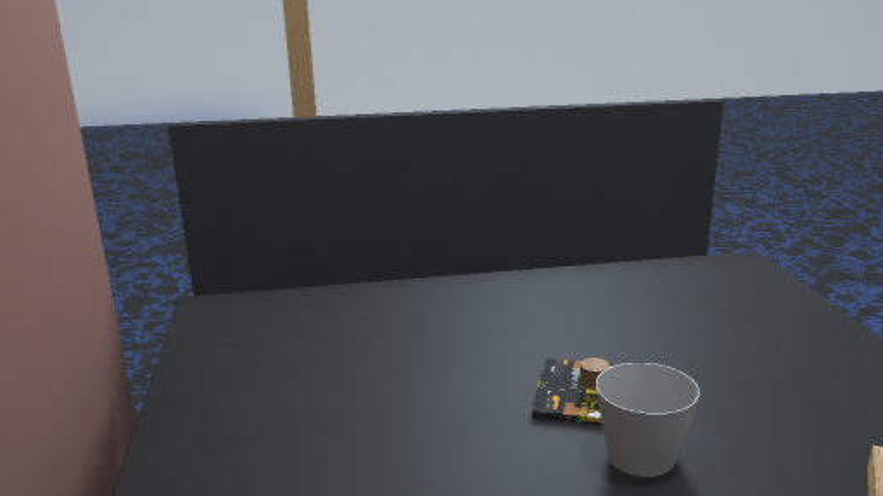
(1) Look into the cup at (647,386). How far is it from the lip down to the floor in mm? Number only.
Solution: 63
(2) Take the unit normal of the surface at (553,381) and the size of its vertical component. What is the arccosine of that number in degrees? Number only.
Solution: 0
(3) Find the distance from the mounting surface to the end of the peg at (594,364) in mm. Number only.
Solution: 21
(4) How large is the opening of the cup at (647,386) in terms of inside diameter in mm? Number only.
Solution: 84
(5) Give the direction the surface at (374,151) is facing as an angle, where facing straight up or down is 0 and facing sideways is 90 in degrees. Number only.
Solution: 90
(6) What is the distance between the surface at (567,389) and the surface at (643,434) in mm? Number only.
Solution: 154
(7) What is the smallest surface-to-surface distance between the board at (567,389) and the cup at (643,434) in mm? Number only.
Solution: 16
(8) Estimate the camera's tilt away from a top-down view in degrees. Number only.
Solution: 69
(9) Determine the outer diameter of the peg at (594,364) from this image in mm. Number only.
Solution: 28
